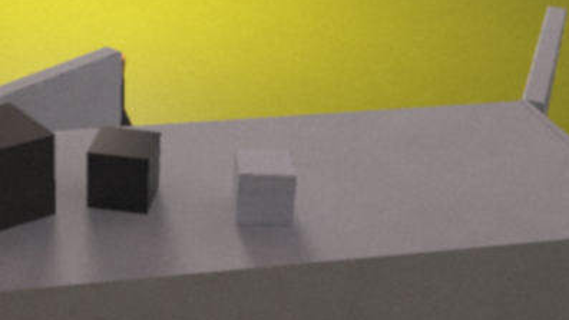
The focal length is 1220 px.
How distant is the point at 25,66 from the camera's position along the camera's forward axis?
206.4 centimetres

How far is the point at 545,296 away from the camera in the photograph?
2.065ft

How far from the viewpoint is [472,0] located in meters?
2.540

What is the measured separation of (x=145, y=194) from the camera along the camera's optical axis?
59.8cm

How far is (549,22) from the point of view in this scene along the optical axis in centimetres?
90.2

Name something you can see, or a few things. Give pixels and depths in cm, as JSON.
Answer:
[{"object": "block", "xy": [123, 170], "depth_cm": 59.3}]

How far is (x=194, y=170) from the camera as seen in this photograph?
0.650m

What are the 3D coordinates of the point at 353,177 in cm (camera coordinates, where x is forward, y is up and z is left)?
(65.8, -0.9, -3.6)

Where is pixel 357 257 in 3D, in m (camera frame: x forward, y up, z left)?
(0.584, -0.046, -0.034)

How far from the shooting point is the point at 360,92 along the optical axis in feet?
6.794

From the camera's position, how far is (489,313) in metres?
0.623
